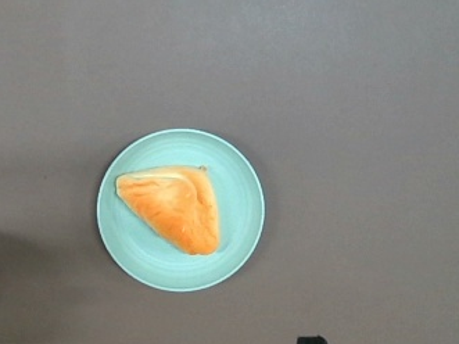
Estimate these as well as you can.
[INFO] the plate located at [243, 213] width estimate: 20.4 cm
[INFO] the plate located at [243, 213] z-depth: 65.1 cm
